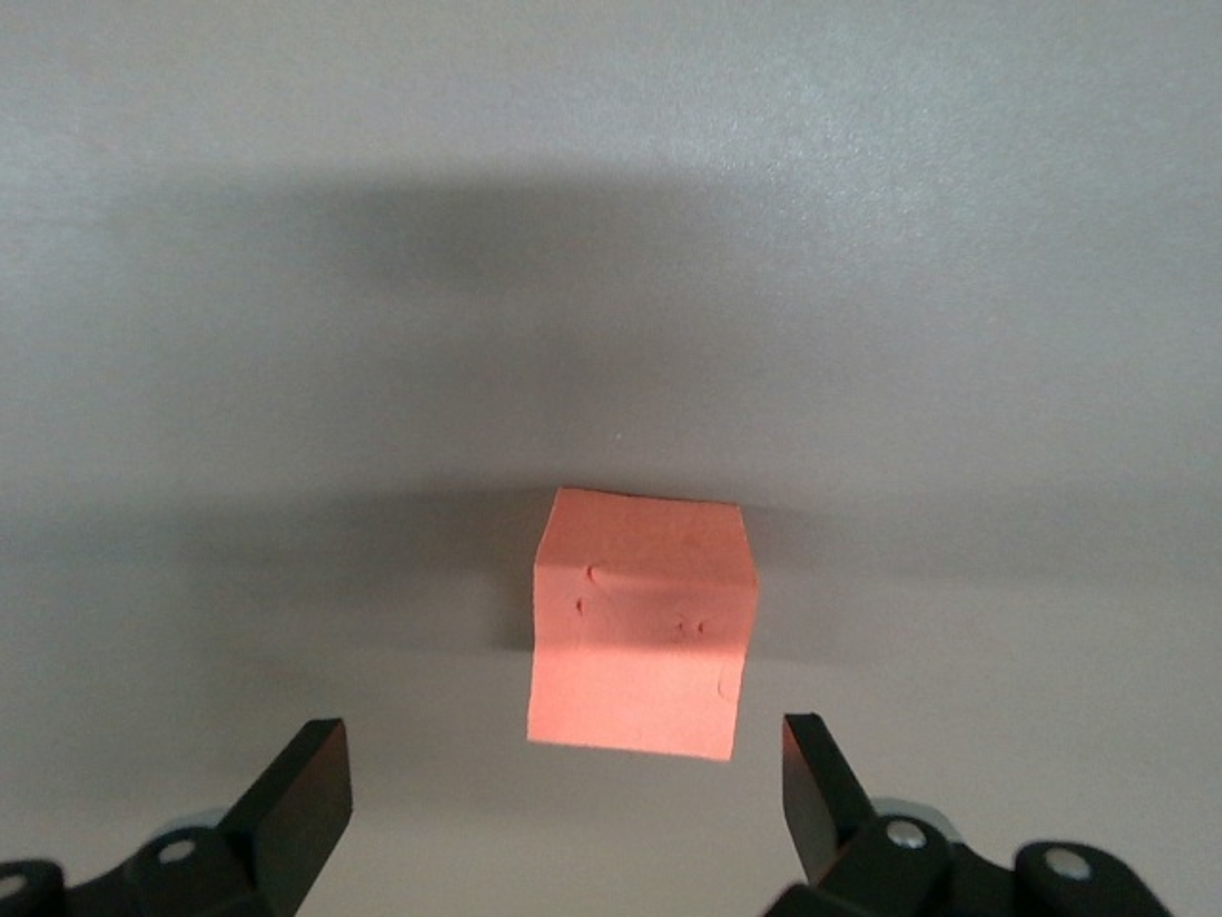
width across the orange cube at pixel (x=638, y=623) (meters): 0.063
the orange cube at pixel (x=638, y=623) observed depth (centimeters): 21.6
